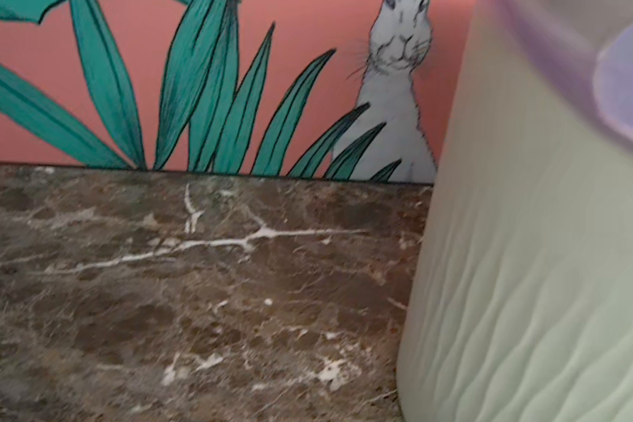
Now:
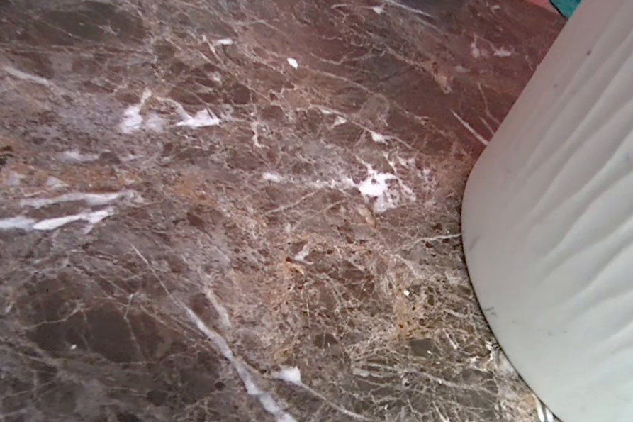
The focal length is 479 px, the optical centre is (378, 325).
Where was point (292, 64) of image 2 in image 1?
[268, 302]
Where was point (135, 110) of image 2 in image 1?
[170, 368]
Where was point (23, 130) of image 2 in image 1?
[108, 401]
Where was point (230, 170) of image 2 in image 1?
[231, 390]
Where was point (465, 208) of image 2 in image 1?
[397, 370]
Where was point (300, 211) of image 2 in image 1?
[279, 404]
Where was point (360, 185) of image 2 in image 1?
[319, 374]
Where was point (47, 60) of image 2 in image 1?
[119, 353]
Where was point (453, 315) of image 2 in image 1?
out of view
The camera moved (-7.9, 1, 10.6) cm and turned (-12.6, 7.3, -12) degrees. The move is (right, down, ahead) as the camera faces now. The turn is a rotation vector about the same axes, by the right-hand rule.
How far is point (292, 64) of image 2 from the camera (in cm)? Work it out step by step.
Match in image 1: (268, 302)
Lens distortion: small, but non-square pixels can throw off triangulation
Depth ≈ 26.6 cm
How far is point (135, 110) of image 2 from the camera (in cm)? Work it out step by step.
Match in image 1: (170, 368)
Lens distortion: small, but non-square pixels can throw off triangulation
Depth ≈ 21.3 cm
